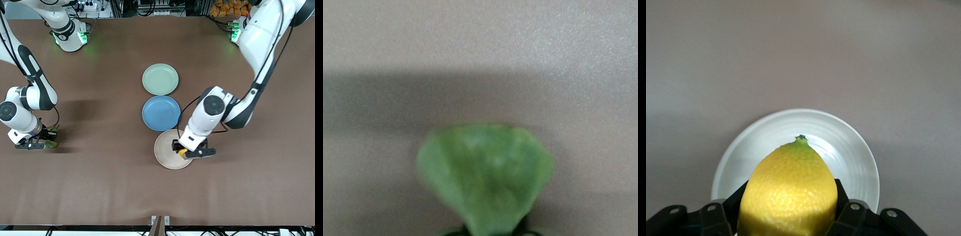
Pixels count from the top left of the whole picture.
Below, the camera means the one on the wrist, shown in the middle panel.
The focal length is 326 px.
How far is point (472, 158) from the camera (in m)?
0.134
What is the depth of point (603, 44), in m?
0.153
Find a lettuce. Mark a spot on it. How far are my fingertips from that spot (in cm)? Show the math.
Where the fingertips would meet: at (500, 212), depth ≈ 16.4 cm
Lettuce: at (486, 172), depth ≈ 13.1 cm
Forward = object depth - fingertip depth = 13.1 - 16.4 = -3.3 cm
Right of the fingertips ≈ -0.3 cm
Down from the fingertips ≈ -2.8 cm
Total distance = √(forward² + right² + down²) = √((-3.3)² + (-0.3)² + (-2.8)²) = 4.3 cm
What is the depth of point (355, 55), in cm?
14.7
